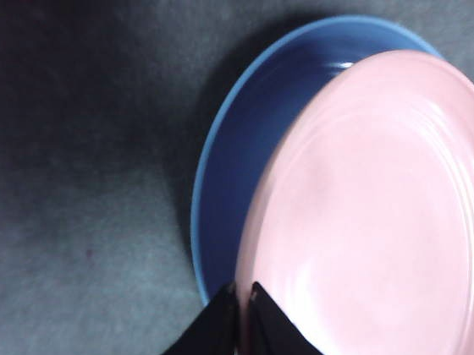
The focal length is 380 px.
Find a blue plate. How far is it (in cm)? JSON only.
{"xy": [289, 72], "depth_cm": 20.9}
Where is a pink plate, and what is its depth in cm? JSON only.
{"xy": [374, 238], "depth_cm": 18.7}
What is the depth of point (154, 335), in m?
0.183
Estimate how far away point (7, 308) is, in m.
0.155
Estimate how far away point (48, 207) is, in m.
0.159
